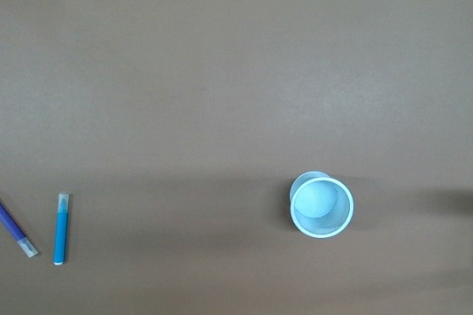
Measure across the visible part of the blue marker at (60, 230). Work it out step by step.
Real size ≈ 13.2 cm
Endpoints: (58, 265), (64, 192)
Size in pixels = sqrt((64 - 58)^2 + (265 - 192)^2) = 73 px
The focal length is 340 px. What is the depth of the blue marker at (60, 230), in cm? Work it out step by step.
Depth = focal length * real size / size in pixels = 340 * 13.2 / 73 = 61.5 cm
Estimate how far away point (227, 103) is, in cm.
55.6
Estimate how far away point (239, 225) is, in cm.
60.1
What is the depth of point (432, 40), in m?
0.530
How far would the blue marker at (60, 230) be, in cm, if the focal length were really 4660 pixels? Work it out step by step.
Depth = focal length * real size / size in pixels = 4660 * 13.2 / 73 = 842.6 cm
